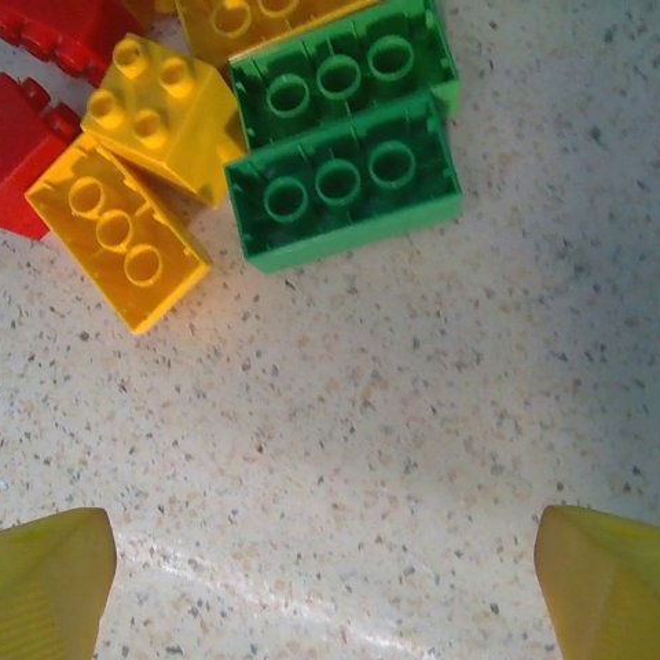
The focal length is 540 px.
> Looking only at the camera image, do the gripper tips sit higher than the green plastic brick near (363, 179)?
no
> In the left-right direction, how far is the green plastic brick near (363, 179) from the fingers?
right 12 millimetres
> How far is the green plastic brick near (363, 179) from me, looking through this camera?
about 159 millimetres
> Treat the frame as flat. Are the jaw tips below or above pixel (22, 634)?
above
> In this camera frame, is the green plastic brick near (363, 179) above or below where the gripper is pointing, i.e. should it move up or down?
up
